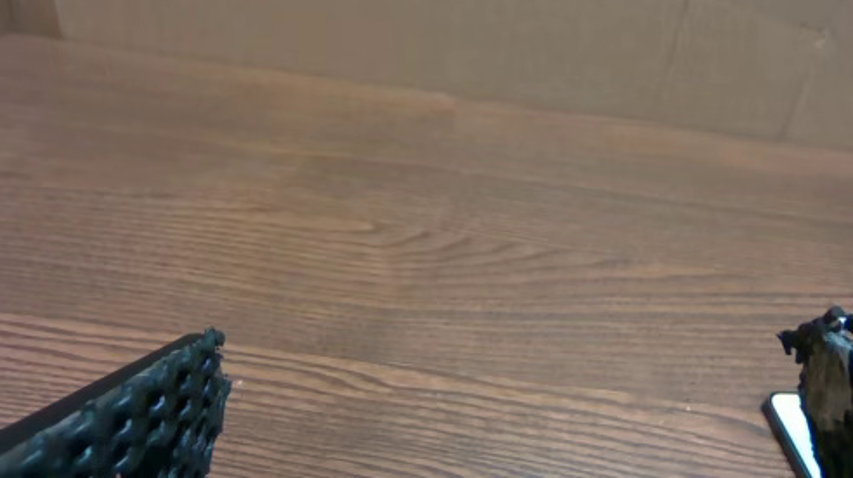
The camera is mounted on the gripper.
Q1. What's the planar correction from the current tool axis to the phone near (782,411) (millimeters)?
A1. In the plane perpendicular to the gripper's axis, the tool must move to align with the phone near (782,411) by 155 millimetres to the right and 177 millimetres down.

